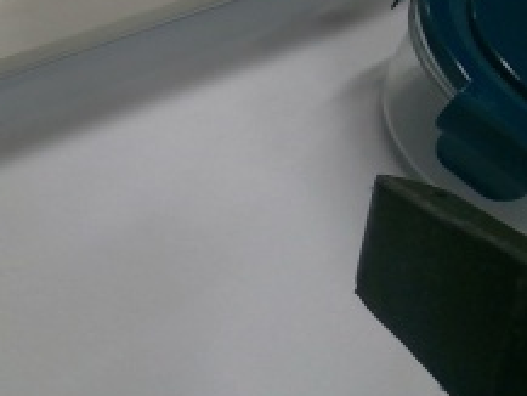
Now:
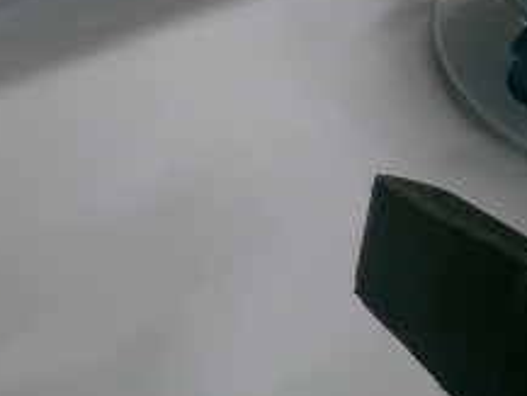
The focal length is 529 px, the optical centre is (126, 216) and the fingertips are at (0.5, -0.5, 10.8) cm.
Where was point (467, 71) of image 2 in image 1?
[410, 141]
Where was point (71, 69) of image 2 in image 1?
[46, 152]
